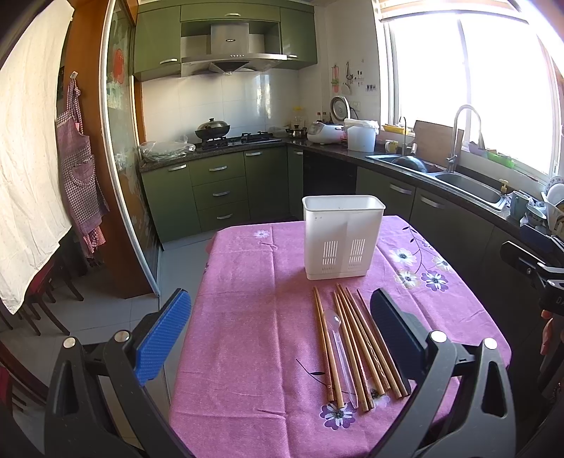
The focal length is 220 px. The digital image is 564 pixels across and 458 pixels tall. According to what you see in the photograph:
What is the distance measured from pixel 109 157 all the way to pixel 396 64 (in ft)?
6.843

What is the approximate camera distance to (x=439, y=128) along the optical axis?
1.002 m

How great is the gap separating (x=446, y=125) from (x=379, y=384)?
58.15 inches

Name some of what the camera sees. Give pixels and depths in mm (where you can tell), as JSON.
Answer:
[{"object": "pink tablecloth", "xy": [253, 317], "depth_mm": 350}, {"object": "clear spoon", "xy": [337, 338]}]

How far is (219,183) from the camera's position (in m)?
1.744

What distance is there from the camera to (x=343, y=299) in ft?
1.220

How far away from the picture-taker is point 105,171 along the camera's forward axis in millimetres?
849

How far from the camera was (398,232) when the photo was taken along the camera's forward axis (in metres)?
0.564

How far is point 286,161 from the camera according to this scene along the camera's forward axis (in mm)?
1895

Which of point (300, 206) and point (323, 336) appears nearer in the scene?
point (323, 336)

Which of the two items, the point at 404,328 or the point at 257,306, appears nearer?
the point at 404,328

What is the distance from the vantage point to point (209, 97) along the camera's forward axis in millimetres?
1804

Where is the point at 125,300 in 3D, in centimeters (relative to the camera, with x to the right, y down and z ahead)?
(-113.4, 51.0, 123.5)

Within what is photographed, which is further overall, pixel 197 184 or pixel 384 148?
pixel 197 184

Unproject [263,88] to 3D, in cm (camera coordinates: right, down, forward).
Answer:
(-18.2, -154.1, 198.4)

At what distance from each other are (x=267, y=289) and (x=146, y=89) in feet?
7.339

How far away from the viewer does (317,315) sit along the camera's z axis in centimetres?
34.9

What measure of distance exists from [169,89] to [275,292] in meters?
2.194
